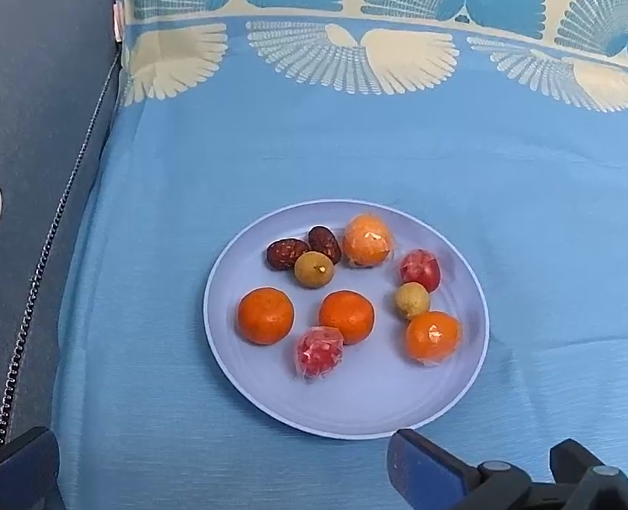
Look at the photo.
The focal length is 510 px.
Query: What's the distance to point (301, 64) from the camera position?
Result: 0.594 meters
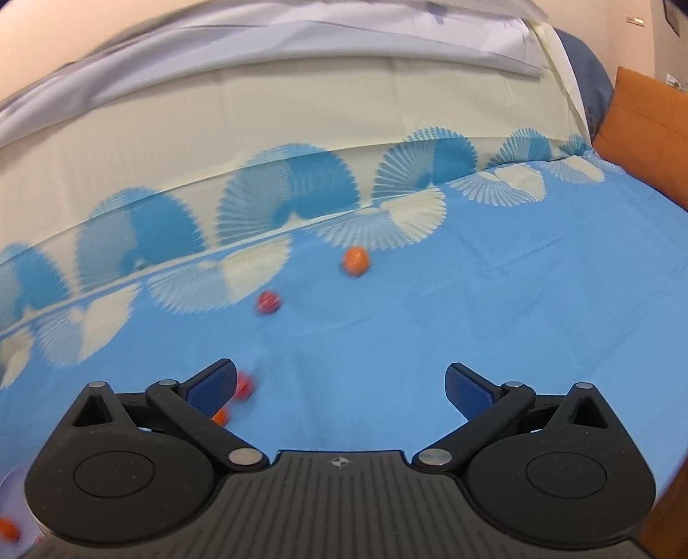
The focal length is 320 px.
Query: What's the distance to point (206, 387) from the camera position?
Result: 0.101 meters
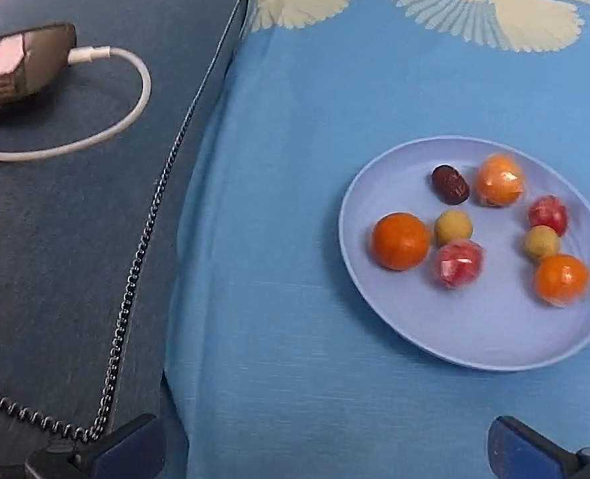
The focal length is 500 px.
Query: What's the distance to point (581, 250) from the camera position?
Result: 0.325 meters
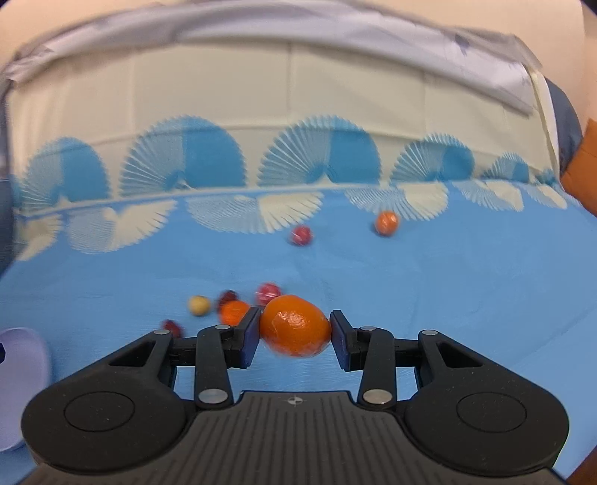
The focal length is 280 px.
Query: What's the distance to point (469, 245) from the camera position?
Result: 0.434 meters
